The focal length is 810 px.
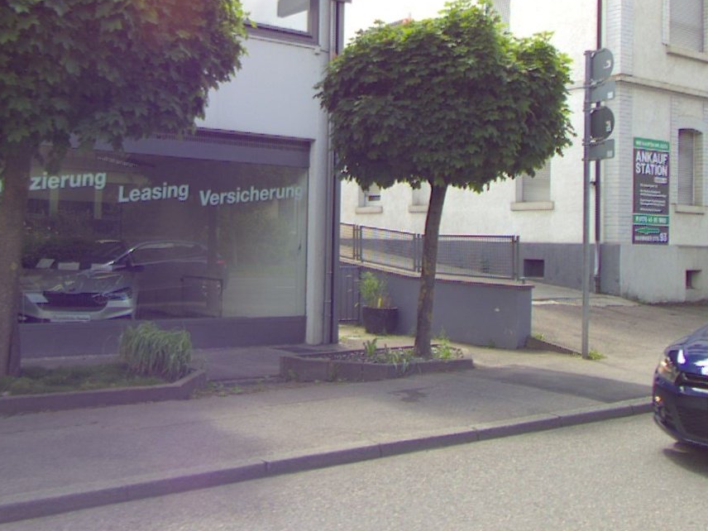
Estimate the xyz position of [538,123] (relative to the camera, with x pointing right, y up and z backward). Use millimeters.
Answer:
(2030, 1556, -9648)

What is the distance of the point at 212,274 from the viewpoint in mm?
13808

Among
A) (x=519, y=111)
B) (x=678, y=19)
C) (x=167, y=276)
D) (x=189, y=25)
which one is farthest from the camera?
(x=678, y=19)

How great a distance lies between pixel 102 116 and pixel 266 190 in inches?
265

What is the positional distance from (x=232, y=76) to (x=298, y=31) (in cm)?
131

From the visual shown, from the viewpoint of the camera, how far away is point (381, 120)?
8.77 metres

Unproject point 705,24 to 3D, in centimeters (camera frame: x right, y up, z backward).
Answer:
(731, 494, -1851)

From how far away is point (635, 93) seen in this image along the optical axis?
17.0 m

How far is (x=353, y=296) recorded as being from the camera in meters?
14.2

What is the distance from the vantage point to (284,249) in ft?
40.0

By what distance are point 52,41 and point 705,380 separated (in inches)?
205

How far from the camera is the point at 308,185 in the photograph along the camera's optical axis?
11800mm

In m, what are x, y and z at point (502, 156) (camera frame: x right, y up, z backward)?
(1.76, 1.29, -10.35)

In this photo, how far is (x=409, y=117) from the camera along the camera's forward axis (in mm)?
8786

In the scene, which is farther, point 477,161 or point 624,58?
point 624,58

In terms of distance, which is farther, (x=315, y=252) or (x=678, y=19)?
(x=678, y=19)

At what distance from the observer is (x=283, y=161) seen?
12296mm

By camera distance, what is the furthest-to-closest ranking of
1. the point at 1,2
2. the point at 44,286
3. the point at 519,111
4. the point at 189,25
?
the point at 44,286, the point at 519,111, the point at 189,25, the point at 1,2

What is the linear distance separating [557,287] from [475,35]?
7326 mm

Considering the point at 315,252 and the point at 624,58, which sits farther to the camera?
the point at 624,58

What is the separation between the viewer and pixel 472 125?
8947 millimetres

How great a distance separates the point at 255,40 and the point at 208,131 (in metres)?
1.39

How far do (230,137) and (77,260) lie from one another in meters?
2.66
